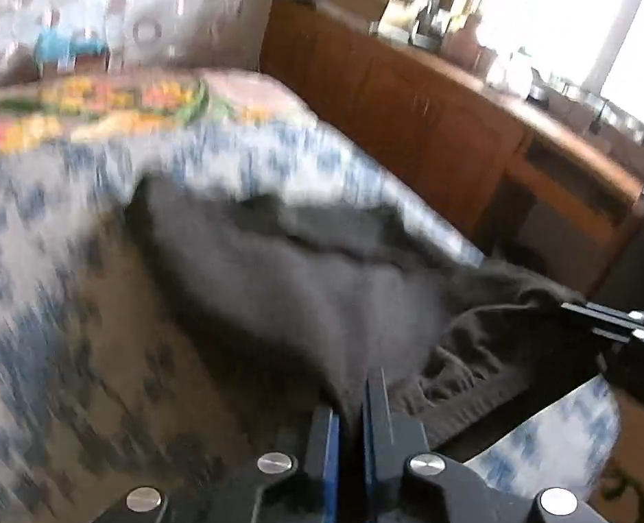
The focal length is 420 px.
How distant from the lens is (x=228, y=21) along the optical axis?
1818 millimetres

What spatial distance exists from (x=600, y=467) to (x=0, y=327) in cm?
39.4

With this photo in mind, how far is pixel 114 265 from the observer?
254 millimetres

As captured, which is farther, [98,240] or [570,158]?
[570,158]

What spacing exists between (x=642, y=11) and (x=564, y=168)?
0.808 m

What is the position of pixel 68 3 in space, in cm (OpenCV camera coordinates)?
(-110.5, -111.5, 133.3)

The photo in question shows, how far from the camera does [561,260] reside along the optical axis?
1394mm

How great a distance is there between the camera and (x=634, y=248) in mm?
607

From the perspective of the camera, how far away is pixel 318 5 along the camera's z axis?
1744 millimetres

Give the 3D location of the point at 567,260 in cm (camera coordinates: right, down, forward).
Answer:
(89.3, -1.4, 137.1)

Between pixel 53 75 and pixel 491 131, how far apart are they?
5.414 feet

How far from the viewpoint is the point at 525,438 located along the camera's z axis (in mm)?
231

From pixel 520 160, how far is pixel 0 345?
4.396ft

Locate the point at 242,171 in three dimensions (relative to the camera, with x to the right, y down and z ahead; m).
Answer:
(-0.074, -0.083, 0.382)

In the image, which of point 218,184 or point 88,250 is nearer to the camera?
point 88,250

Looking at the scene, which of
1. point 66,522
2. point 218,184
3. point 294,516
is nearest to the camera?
point 294,516

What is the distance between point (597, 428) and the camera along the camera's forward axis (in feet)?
0.816

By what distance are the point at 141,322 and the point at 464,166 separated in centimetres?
132.9

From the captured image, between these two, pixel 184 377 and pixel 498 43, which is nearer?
pixel 184 377

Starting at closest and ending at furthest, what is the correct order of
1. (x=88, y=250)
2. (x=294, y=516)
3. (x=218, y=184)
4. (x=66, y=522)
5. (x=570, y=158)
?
(x=294, y=516)
(x=66, y=522)
(x=88, y=250)
(x=218, y=184)
(x=570, y=158)

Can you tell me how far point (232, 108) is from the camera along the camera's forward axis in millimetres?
1153

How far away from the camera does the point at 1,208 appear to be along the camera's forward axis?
10.24 inches

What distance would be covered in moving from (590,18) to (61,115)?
185.4 cm
